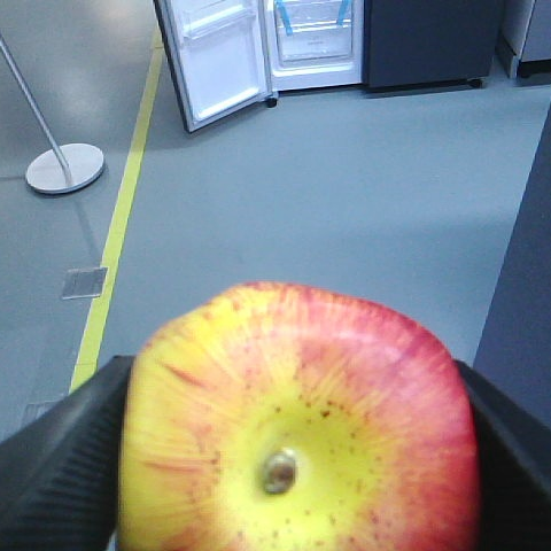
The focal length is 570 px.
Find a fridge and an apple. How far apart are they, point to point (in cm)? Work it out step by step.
Fridge: at (235, 52), depth ~ 200.8 cm
Apple: at (299, 416), depth ~ 9.0 cm
Offset across the image ~ 78.0 cm
Depth offset = 200.8 - 9.0 = 191.8 cm
Distance = sqrt(offset across the image**2 + depth offset**2) = sqrt(78.0**2 + 191.8**2) = 207.1 cm
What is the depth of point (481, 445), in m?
0.091
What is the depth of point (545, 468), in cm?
7.7
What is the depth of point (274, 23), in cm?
211.5
